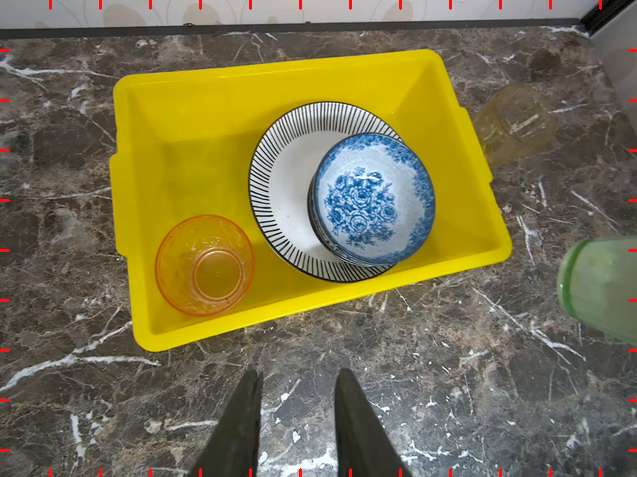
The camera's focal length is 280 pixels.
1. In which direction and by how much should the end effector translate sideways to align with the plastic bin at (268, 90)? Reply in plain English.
Around 2.8 cm left.
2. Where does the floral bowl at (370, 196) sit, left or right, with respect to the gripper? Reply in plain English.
From what I can see, right.
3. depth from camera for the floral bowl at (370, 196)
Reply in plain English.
29.8 cm, roughly.
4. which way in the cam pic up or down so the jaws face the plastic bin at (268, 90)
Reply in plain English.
Needs to go up.
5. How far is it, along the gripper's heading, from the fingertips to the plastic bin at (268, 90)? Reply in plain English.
About 28.8 cm, forward only.
